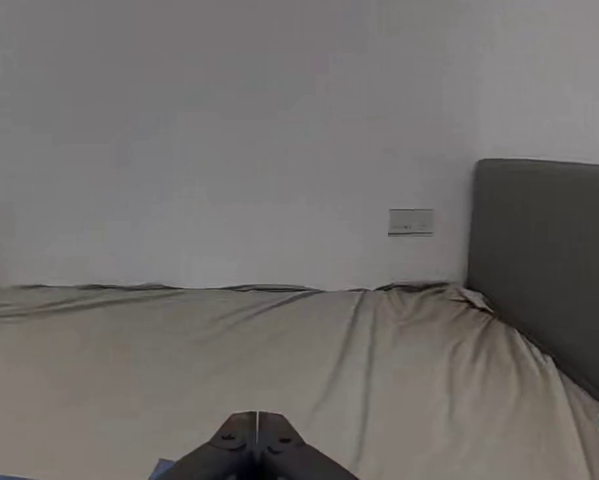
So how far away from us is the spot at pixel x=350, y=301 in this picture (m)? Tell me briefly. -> Roughly 1.257 metres.
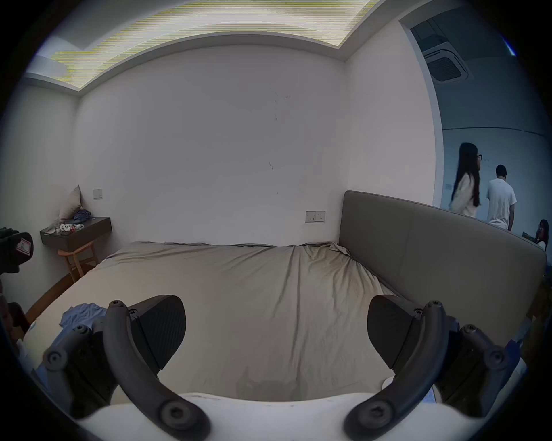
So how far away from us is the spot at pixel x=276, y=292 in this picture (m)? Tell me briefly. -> Roughly 0.770 metres.
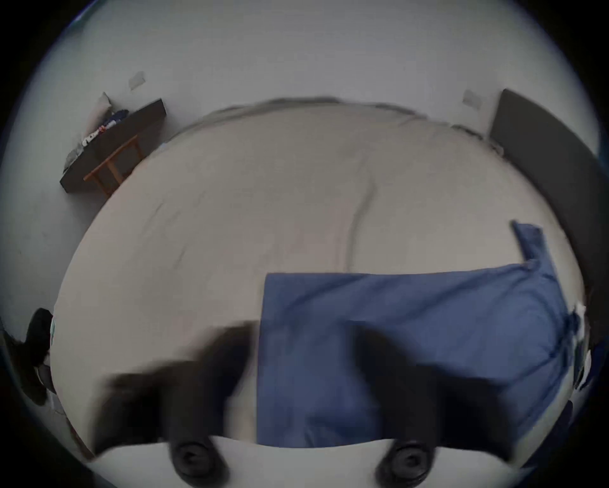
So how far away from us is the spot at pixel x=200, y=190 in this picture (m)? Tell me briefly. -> Roughly 0.290 metres.
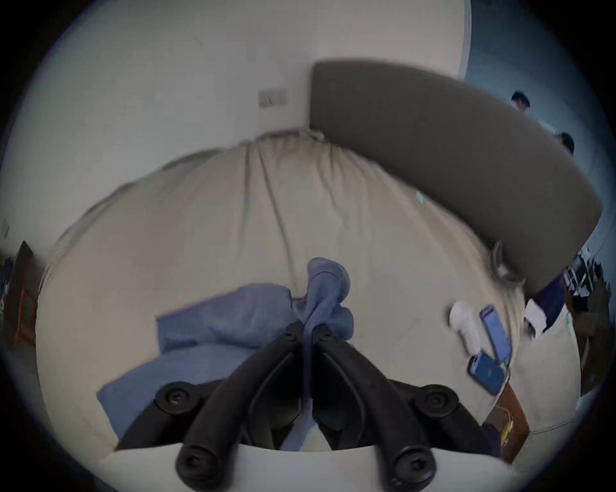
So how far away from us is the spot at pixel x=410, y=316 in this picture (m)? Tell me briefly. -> Roughly 0.318 metres.
